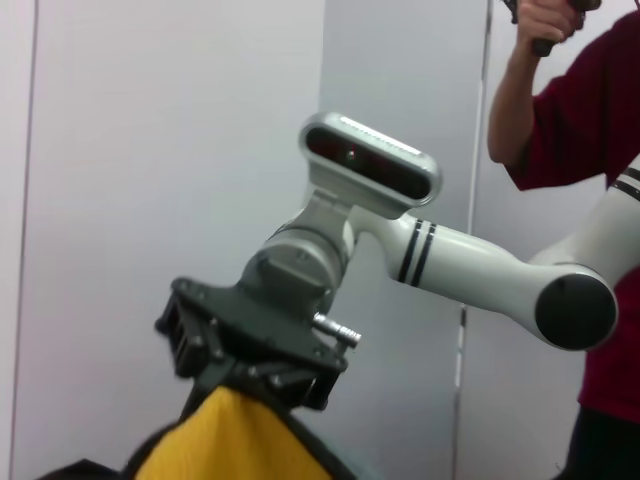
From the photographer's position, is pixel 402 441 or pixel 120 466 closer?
pixel 120 466

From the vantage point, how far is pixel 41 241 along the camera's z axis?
81.1 cm

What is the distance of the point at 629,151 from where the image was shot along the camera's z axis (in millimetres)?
850

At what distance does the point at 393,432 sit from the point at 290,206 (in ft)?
2.42

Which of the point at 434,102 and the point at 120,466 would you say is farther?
the point at 434,102

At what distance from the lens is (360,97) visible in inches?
54.91

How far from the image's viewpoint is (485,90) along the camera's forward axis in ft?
4.49

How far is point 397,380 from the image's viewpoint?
4.484ft

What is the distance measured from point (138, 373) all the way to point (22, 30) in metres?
0.47

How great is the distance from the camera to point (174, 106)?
828 millimetres

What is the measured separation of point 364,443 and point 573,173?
750 millimetres

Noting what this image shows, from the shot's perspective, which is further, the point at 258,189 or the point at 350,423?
the point at 350,423

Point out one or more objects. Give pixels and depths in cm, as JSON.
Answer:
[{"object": "dark red shirt", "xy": [591, 150], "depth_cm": 89.1}]

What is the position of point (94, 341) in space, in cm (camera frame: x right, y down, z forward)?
(-29.1, 13.1, 81.6)

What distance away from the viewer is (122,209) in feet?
2.69

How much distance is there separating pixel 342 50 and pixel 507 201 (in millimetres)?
508

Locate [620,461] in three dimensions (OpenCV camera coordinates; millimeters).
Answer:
(406, 290, 812)

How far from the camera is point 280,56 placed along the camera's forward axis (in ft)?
2.73
